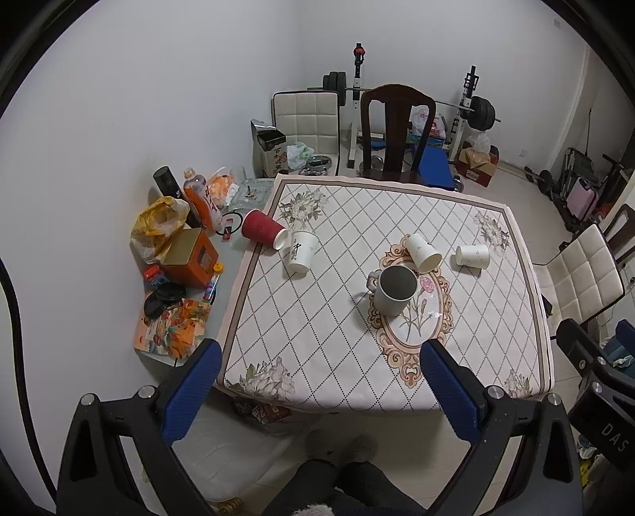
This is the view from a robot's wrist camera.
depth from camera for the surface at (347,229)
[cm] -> 68.0 cm.
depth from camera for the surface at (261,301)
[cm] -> 57.6 cm.
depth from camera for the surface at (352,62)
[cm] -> 153.7 cm.
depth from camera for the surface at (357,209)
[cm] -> 72.0 cm.
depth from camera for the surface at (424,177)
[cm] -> 156.7 cm.
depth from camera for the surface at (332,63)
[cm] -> 157.2 cm.
